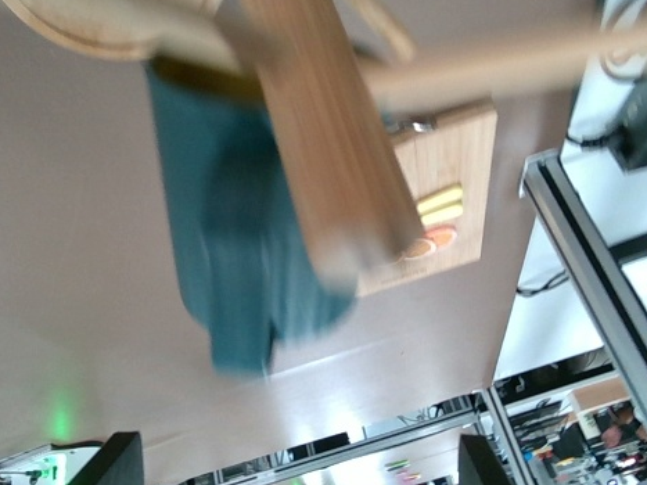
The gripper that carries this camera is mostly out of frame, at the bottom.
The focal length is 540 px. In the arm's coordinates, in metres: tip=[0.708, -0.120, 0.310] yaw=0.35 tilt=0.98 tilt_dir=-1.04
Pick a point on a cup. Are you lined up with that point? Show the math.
Cup: pixel (234, 243)
Going straight down, the gripper lands at: (267, 332)
Offset right in the image ≈ -0.003 m
Offset up in the image ≈ 0.030 m
Image right, in the arm's axes = (cos(yaw), sin(yaw)) = (cos(0.35), sin(0.35)) = (0.939, 0.343)
Image up, in the arm's axes = (-sin(yaw), cos(yaw)) = (-0.343, 0.939)
Move = offset right × image right + offset up × image up = -0.003 × (0.939, 0.343) + 0.030 × (-0.343, 0.939) = (-0.013, 0.027) m
New position = tip + move = (0.708, -0.120) + (-0.013, 0.027) = (0.695, -0.093) m
Distance to move = √((-0.013)² + 0.027²) = 0.030 m
Lined up (within 0.02 m)? 0.030 ≥ 0.02, so no
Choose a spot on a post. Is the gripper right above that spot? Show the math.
Post: pixel (317, 90)
Going straight down, the gripper lands at: (267, 332)
Offset right in the image ≈ 0.028 m
Offset up in the image ≈ 0.081 m
Image right, in the arm's axes = (cos(yaw), sin(yaw)) = (cos(0.35), sin(0.35)) = (0.939, 0.343)
Image up, in the arm's axes = (-sin(yaw), cos(yaw)) = (-0.343, 0.939)
Move = offset right × image right + offset up × image up = 0.028 × (0.939, 0.343) + 0.081 × (-0.343, 0.939) = (-0.001, 0.086) m
New position = tip + move = (0.708, -0.120) + (-0.001, 0.086) = (0.707, -0.034) m
Distance to move = √((-0.001)² + 0.086²) = 0.086 m
Lined up (within 0.02 m)? 0.086 ≥ 0.02, so no
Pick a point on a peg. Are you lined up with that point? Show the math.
Peg: pixel (552, 56)
Going straight down, the gripper lands at: (267, 332)
Offset right in the image ≈ 0.098 m
Offset up in the image ≈ 0.070 m
Image right, in the arm's axes = (cos(yaw), sin(yaw)) = (cos(0.35), sin(0.35)) = (0.939, 0.343)
Image up, in the arm's axes = (-sin(yaw), cos(yaw)) = (-0.343, 0.939)
Move = offset right × image right + offset up × image up = 0.098 × (0.939, 0.343) + 0.070 × (-0.343, 0.939) = (0.068, 0.099) m
New position = tip + move = (0.708, -0.120) + (0.068, 0.099) = (0.776, -0.021) m
Distance to move = √(0.068² + 0.099²) = 0.120 m
Lined up (within 0.02 m)? 0.120 ≥ 0.02, so no
